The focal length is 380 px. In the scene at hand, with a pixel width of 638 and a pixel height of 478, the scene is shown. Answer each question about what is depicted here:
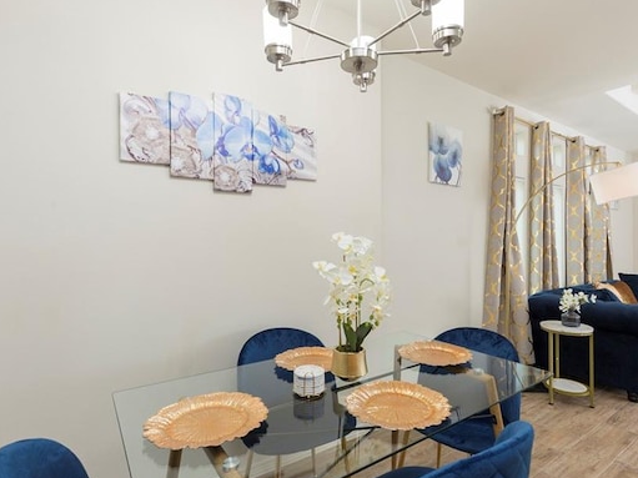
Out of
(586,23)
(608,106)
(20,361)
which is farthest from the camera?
(608,106)

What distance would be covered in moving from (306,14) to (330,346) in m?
2.04

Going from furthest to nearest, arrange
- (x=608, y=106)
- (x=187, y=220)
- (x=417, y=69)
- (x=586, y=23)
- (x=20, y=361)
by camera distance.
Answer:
(x=608, y=106) > (x=417, y=69) > (x=586, y=23) > (x=187, y=220) > (x=20, y=361)

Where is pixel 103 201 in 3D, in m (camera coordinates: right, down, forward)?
(-0.94, -0.16, 1.72)

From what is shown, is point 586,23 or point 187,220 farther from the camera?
point 586,23

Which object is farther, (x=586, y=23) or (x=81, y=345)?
(x=586, y=23)

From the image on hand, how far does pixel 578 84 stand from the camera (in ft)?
11.3

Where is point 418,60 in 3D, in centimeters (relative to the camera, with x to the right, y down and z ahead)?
(82, -145, 310)

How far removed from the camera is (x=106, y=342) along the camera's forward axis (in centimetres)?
174

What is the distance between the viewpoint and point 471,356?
6.07 ft

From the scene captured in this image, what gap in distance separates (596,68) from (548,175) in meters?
1.24

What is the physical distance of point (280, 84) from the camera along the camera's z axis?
2222mm

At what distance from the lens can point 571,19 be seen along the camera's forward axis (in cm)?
245

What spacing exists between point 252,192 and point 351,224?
711 mm

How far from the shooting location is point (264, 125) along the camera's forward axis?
2.14 meters

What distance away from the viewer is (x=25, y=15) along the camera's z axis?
158cm

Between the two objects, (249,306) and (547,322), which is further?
(547,322)

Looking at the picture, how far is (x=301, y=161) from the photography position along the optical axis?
2.28 m

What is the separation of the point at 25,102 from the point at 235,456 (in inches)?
60.9

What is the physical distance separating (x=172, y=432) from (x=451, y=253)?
2.76 m

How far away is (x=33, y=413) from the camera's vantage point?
1.60 m

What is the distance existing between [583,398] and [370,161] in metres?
2.69

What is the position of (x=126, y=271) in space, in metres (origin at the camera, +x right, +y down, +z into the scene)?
(-0.86, 0.15, 1.78)
